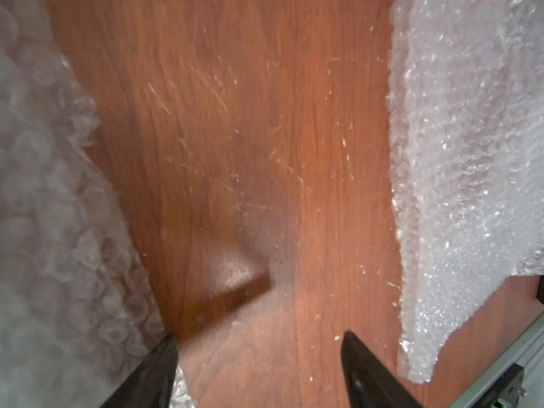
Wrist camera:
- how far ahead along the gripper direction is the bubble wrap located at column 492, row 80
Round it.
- 0.10 m from the fingertips.
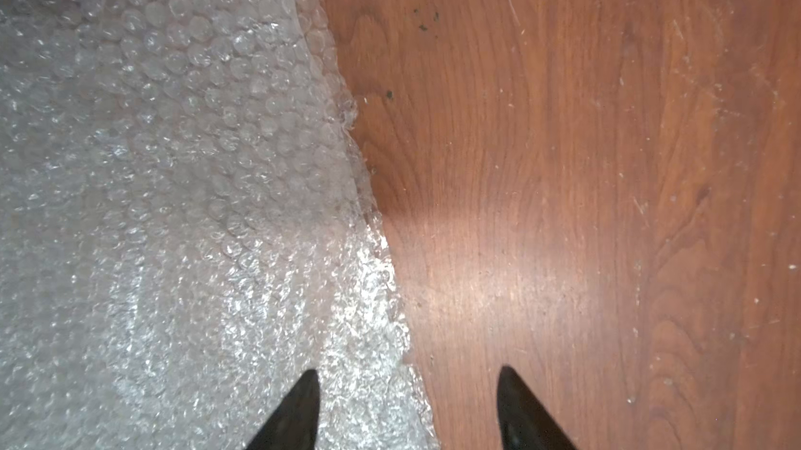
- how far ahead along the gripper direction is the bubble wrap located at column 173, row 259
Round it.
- 0.06 m from the fingertips.
